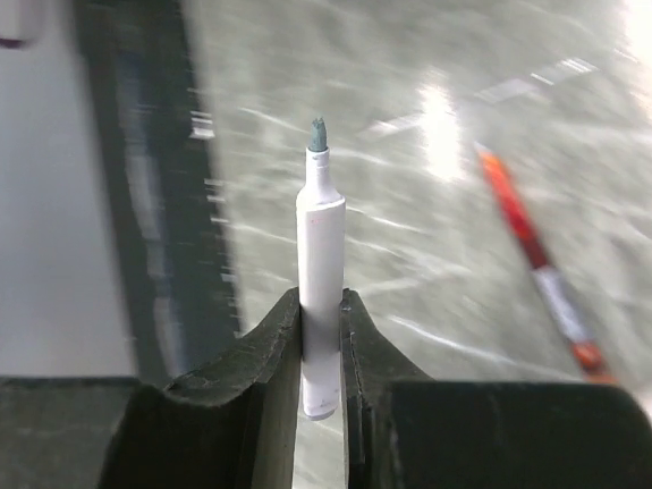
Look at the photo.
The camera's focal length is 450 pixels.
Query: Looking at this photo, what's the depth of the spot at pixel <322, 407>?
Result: Approximately 0.135 m.
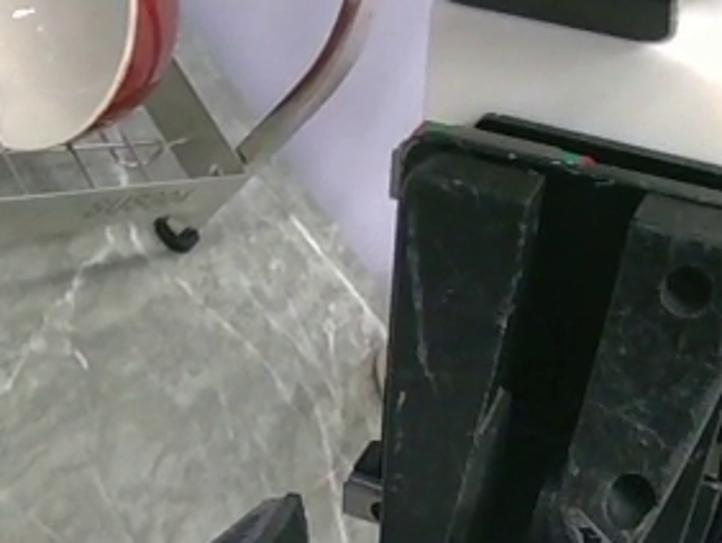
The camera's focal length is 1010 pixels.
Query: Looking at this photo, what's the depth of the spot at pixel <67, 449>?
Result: Approximately 0.409 m.
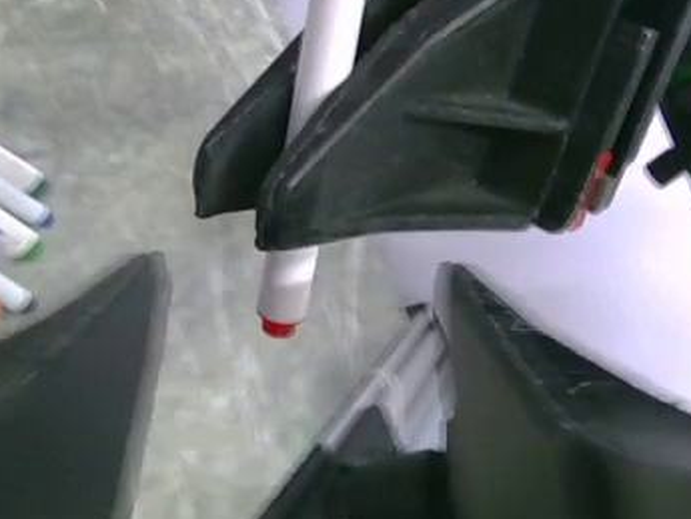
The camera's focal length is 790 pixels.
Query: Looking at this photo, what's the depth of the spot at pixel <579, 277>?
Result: Approximately 0.679 m.
